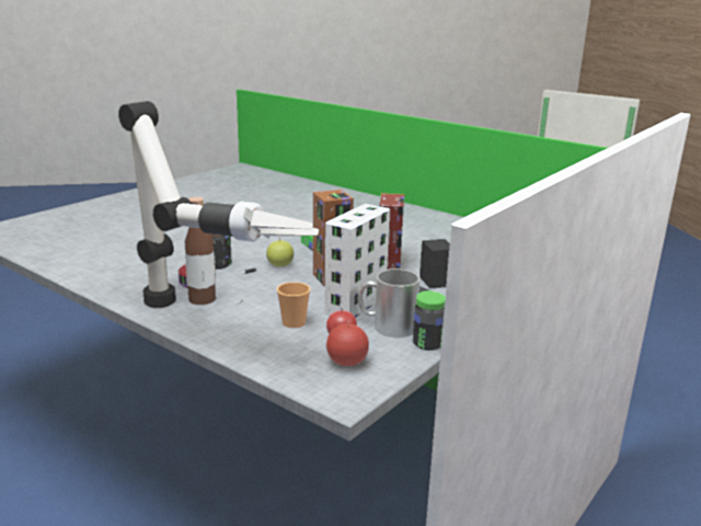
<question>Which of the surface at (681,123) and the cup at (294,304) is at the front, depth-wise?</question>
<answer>the cup at (294,304)</answer>
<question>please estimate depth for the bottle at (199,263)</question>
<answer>1.46 m</answer>
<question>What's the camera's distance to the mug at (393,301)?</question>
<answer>1.35 m</answer>
